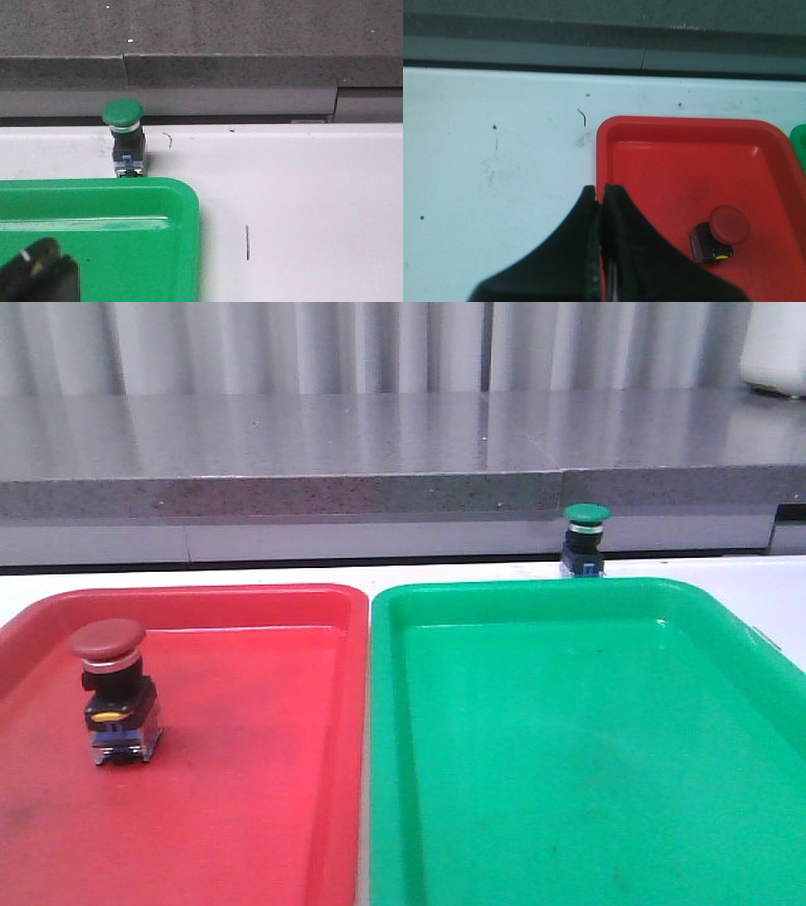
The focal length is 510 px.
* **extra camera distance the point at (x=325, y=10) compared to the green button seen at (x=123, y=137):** 93 mm
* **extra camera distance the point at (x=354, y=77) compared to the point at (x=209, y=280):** 97 mm
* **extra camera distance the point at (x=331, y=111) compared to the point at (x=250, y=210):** 92 mm
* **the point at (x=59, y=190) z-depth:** 471 mm
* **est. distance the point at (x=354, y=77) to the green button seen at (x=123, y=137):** 244 mm
